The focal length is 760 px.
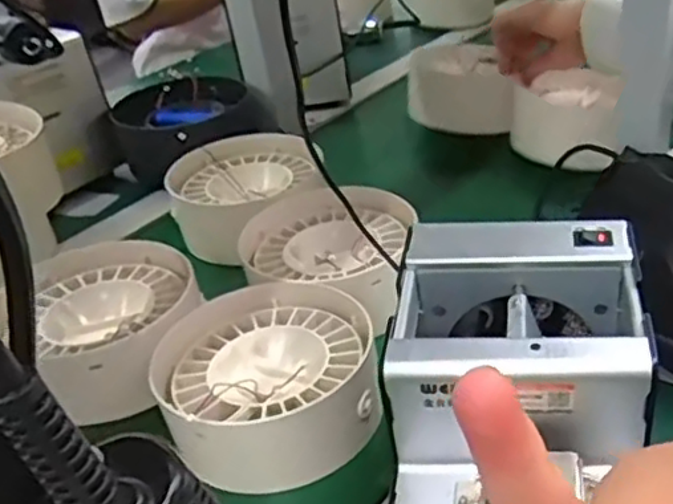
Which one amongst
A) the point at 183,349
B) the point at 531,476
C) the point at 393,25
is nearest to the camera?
the point at 531,476

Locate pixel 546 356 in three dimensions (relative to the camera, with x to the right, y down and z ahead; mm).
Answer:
(95, 47, 333)

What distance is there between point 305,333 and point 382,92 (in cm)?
55.6

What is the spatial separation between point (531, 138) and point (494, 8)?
2.194 feet

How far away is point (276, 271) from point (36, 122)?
0.285m

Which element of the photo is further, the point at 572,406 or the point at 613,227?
the point at 613,227

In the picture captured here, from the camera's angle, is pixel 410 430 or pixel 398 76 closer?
pixel 410 430

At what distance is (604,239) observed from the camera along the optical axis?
1.297ft

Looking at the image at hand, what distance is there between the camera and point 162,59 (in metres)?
1.470

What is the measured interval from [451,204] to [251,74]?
0.267m

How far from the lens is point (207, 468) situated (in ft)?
1.653

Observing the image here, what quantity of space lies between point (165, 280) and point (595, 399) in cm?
39.9

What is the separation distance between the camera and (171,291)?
62.8cm

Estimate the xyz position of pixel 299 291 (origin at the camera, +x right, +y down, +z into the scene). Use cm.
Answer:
(-2.4, 2.9, 57.6)

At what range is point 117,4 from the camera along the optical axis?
131.6 cm

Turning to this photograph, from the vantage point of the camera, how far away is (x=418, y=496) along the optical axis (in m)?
0.359

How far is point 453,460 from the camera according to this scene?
0.367 meters

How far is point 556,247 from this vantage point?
39.5 centimetres

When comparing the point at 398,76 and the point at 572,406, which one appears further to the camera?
the point at 398,76

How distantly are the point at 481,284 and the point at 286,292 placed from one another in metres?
0.206

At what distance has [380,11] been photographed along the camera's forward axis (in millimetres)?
1321

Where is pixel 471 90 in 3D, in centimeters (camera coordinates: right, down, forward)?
(14.9, -17.6, 83.1)

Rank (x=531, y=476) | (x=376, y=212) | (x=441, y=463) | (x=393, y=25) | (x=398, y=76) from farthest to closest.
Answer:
(x=393, y=25) → (x=398, y=76) → (x=376, y=212) → (x=441, y=463) → (x=531, y=476)
